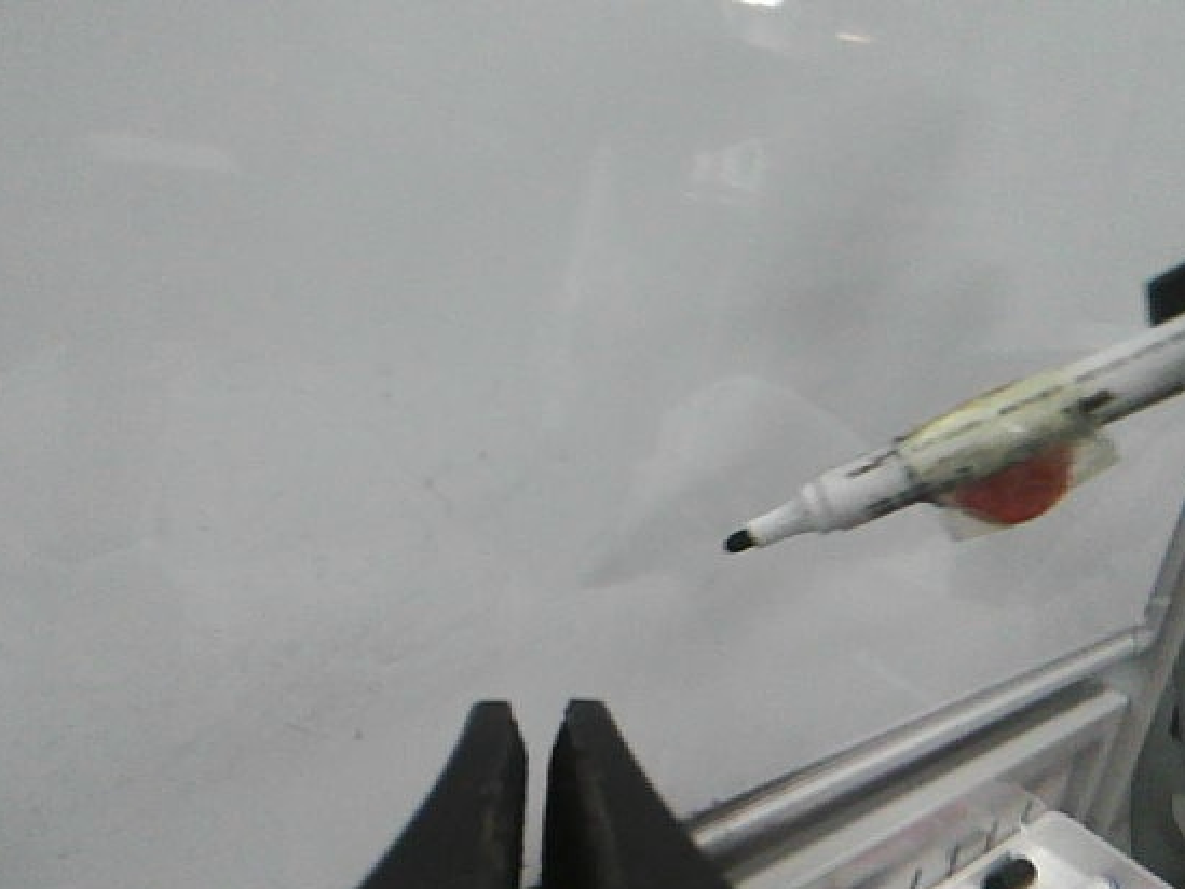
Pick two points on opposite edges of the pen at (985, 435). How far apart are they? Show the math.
Physical size ≈ 1.7 cm
Opposite edges: (970, 399), (1000, 471)
Apparent size = √((1000 − 970)² + (471 − 399)²) = 78 px
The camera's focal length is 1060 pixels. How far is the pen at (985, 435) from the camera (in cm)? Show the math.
Distance from the camera = focal length × physical size ÷ apparent size = 1060 × 1.7 ÷ 78 = 23.1 cm
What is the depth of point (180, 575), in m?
0.198
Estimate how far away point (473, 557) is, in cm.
24.6
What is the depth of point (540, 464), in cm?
25.0
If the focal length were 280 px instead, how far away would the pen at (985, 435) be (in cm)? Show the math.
Distance from the camera = focal length × physical size ÷ apparent size = 280 × 1.7 ÷ 78 = 6.1 cm
